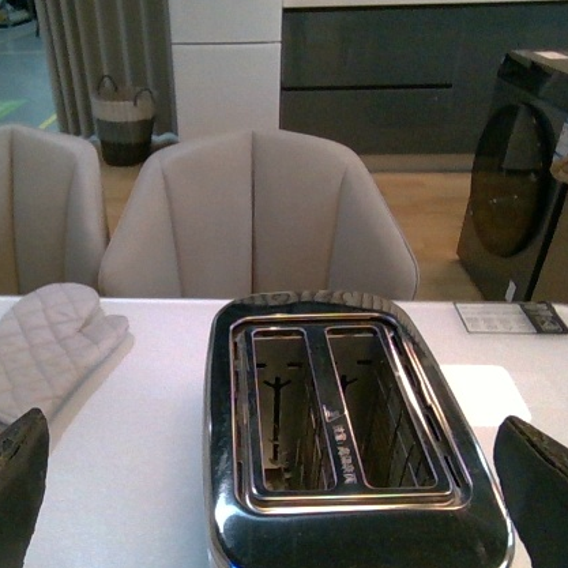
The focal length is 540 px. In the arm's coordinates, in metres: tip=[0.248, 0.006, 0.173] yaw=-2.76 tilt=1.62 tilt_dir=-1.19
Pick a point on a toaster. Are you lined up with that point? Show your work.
Toaster: pixel (357, 515)
Going straight down, the gripper lands: below the image
Offset right in the image ~ 0.050 m
Offset up in the image ~ 0.107 m
Image right, in the arm's axes = (cos(yaw), sin(yaw)) = (cos(-2.76), sin(-2.76)) = (-0.928, -0.372)
Image up, in the arm's axes = (-sin(yaw), cos(yaw)) = (0.372, -0.928)
Move = offset right * image right + offset up * image up = 0.050 * (-0.928, -0.372) + 0.107 * (0.372, -0.928) = (-0.007, -0.118) m
Target = tip + move = (0.248, 0.006) + (-0.007, -0.118) = (0.241, -0.112) m
Distance to move = sqrt((-0.007)**2 + (-0.118)**2) = 0.118 m
Lined up (within 0.02 m)? 0.118 >= 0.02, so no
